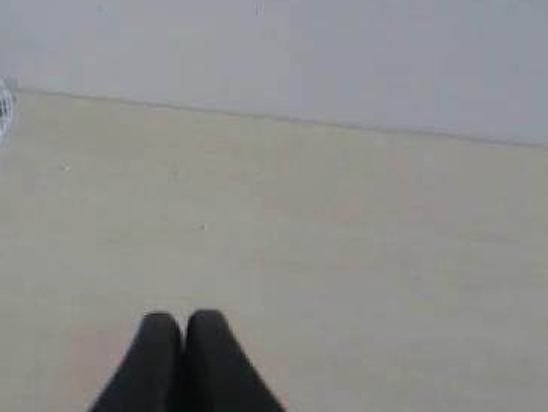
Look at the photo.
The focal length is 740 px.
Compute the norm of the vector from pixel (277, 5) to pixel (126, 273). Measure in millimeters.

Around 232 mm.

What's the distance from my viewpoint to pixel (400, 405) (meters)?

Around 0.466 m.

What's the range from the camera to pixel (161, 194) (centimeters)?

Around 57.0 cm.

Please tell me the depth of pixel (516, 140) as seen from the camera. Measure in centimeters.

Around 65.3 cm.

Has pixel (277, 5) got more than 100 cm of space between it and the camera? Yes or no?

No.

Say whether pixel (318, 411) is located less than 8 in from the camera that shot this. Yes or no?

No.

